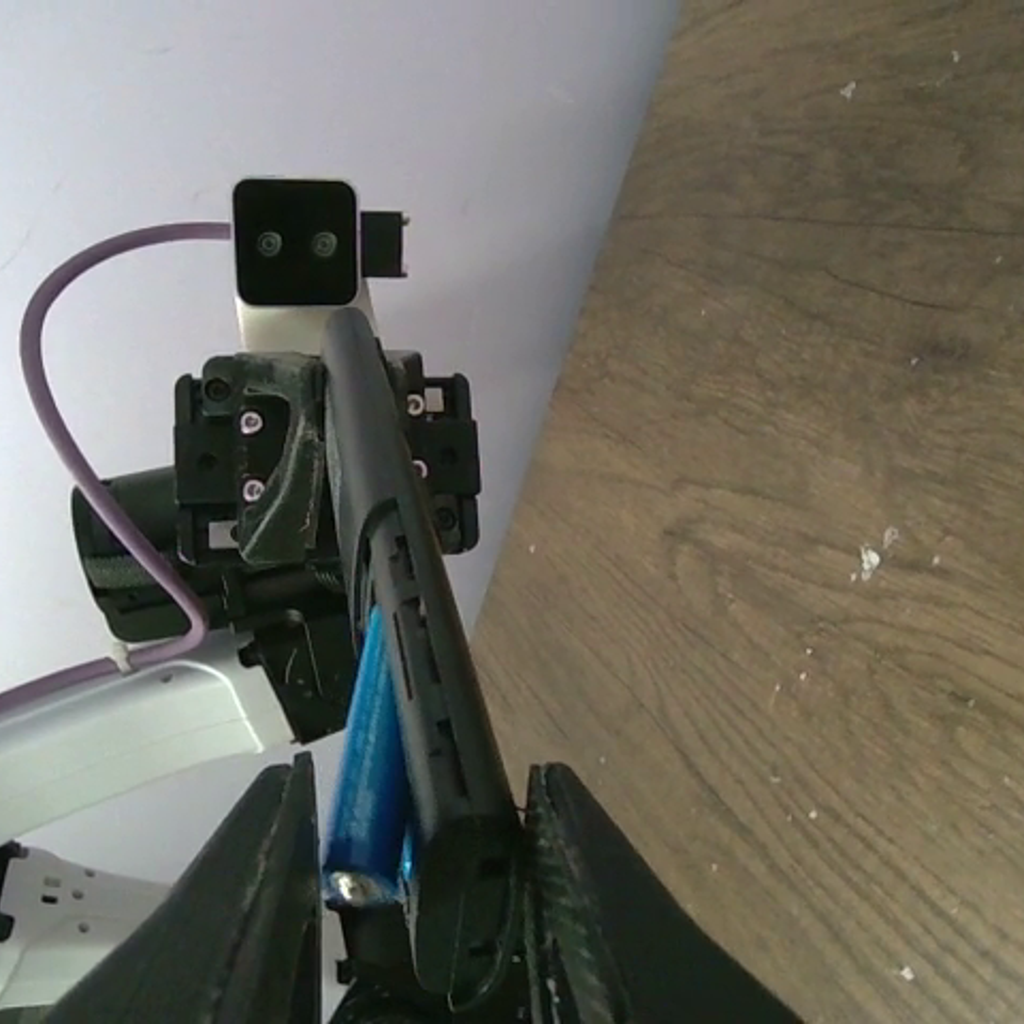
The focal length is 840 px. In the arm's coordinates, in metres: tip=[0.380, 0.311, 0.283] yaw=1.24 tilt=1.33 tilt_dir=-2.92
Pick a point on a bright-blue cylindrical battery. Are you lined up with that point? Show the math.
Bright-blue cylindrical battery: at (363, 862)
Spot straight below the gripper: (455, 812)
Offset right in the image ≈ 0.002 m
Offset up in the image ≈ -0.007 m
Image right, in the arm's axes = (cos(yaw), sin(yaw)) = (cos(1.24), sin(1.24)) = (0.325, 0.946)
Image up, in the arm's axes = (-sin(yaw), cos(yaw)) = (-0.946, 0.325)
Move = offset right * image right + offset up * image up = 0.002 * (0.325, 0.946) + (-0.007) * (-0.946, 0.325) = (0.007, 0.000) m
New position = tip + move = (0.380, 0.311) + (0.007, 0.000) = (0.387, 0.311) m
Length of the move = sqrt(0.007^2 + 0.000^2) = 0.007 m
Lined up (within 0.02 m)? 0.007 < 0.02, so yes
